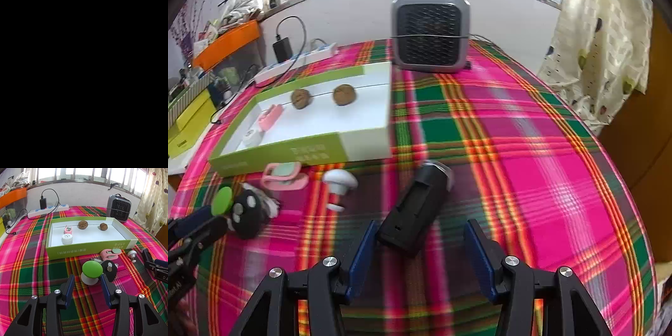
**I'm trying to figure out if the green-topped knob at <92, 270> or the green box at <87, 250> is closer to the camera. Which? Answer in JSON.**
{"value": "green-topped knob"}

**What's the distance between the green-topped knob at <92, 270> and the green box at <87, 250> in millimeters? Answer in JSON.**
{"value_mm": 58}

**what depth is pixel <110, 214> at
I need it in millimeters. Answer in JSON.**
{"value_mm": 320}

